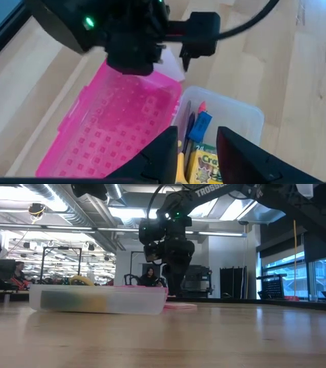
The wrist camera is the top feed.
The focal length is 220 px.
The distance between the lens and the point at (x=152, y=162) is 7 cm.
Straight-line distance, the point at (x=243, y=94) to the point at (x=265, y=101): 4 cm.
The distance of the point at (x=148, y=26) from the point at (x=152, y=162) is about 20 cm.
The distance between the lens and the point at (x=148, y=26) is 25 cm.
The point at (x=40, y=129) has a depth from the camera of 36 cm.
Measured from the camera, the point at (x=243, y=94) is 38 cm away.
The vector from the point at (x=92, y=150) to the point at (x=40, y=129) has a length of 10 cm.
